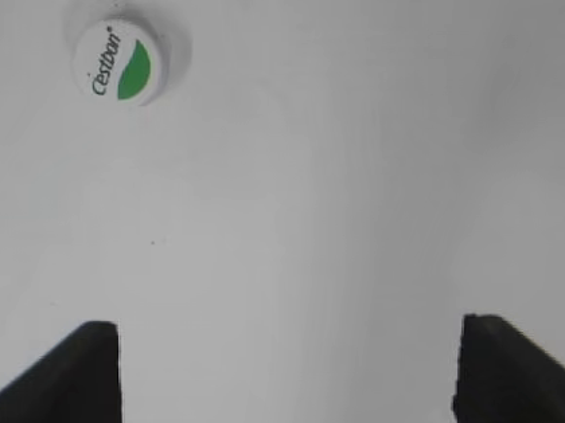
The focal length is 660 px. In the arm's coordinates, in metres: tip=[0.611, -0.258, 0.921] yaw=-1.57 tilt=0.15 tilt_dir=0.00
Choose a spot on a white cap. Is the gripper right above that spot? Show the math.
White cap: at (119, 62)
Spot straight below the gripper: (287, 202)
Gap right in the image ≈ -0.057 m
Gap up in the image ≈ 0.050 m
Image right, in the arm's axes = (cos(yaw), sin(yaw)) = (cos(-1.57), sin(-1.57)) = (0.001, -1.000)
Image up, in the arm's axes = (-sin(yaw), cos(yaw)) = (1.000, 0.001)
Move = gap right × image right + gap up × image up = -0.057 × (0.001, -1.000) + 0.050 × (1.000, 0.001) = (0.050, 0.057) m
New position = tip + move = (0.611, -0.258) + (0.050, 0.057) = (0.661, -0.201) m
Distance to move = √(0.050² + 0.057²) = 0.076 m
Lined up (within 0.02 m)? 0.076 ≥ 0.02, so no
